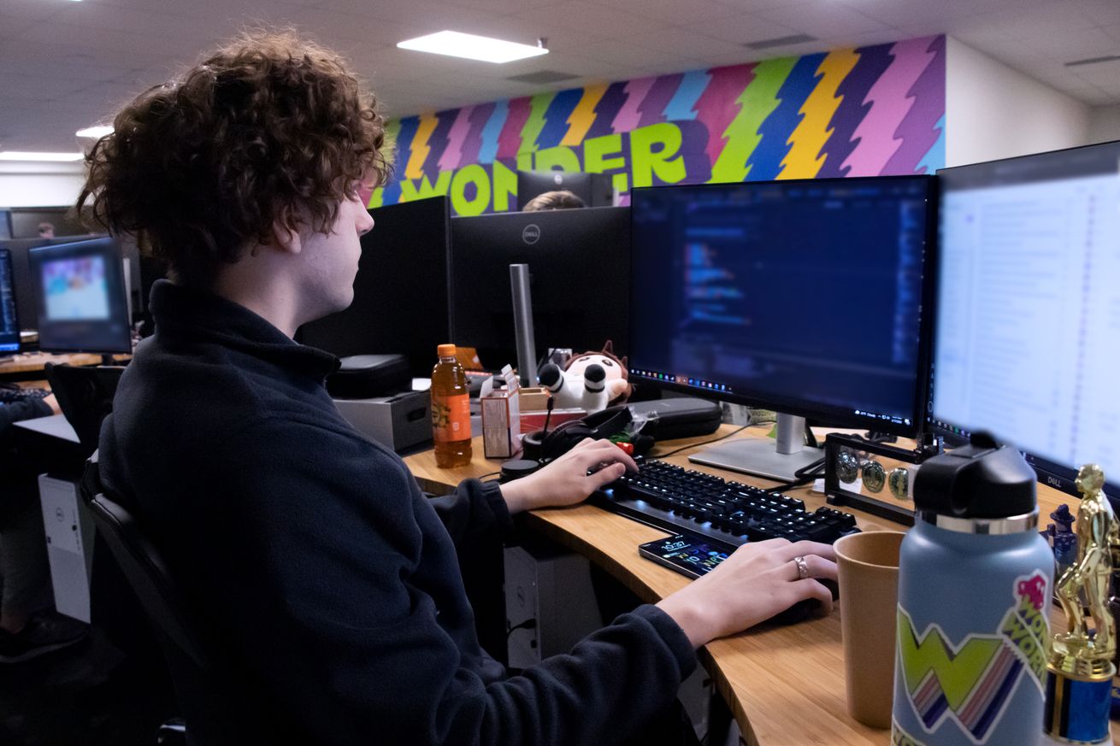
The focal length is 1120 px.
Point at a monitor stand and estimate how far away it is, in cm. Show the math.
Position in the image: (765, 453)
Opposite edges: (690, 461), (822, 448)
Apparent size = √((822 − 690)² + (461 − 448)²) = 133 px
Physical size ≈ 20.5 cm
Distance = focal length × physical size ÷ apparent size = 1120 × 20.5 ÷ 133 = 172.6 cm
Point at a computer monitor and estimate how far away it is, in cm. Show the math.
Position in the image: (786, 303)
Opposite edges: (632, 281), (928, 324)
Apparent size = √((928 − 632)² + (324 − 281)²) = 299 px
Physical size ≈ 43.0 cm
Distance = focal length × physical size ÷ apparent size = 1120 × 43.0 ÷ 299 = 161.1 cm
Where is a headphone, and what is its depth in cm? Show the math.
Position in the image: (582, 431)
Opposite edges: (524, 445), (644, 428)
Apparent size = √((644 − 524)² + (445 − 428)²) = 121 px
Physical size ≈ 19.2 cm
Distance = focal length × physical size ÷ apparent size = 1120 × 19.2 ÷ 121 = 177.7 cm
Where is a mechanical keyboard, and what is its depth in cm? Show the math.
Position in the image: (717, 508)
Opposite edges: (596, 492), (858, 530)
Apparent size = √((858 − 596)² + (530 − 492)²) = 265 px
Physical size ≈ 34.0 cm
Distance = focal length × physical size ÷ apparent size = 1120 × 34.0 ÷ 265 = 143.7 cm
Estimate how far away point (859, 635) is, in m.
1.037
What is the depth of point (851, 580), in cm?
103.0
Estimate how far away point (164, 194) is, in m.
1.160
